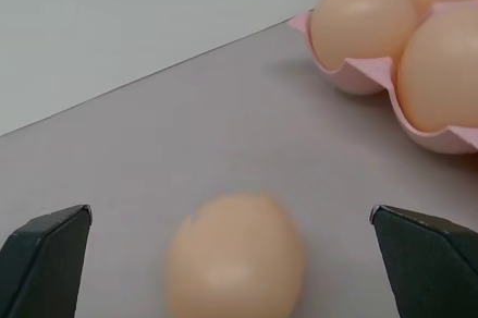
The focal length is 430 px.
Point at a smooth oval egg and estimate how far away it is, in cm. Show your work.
Location: (363, 17)
Edge pixels: (310, 29), (415, 12)
Apparent size = sqrt((415 - 310)^2 + (29 - 12)^2) = 106 px
Actual size: about 3.9 cm
Distance from the camera = focal length * actual size / apparent size = 430 * 3.9 / 106 = 15.8 cm
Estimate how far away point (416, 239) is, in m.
0.086
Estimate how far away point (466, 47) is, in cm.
13.8
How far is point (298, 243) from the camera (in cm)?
12.7
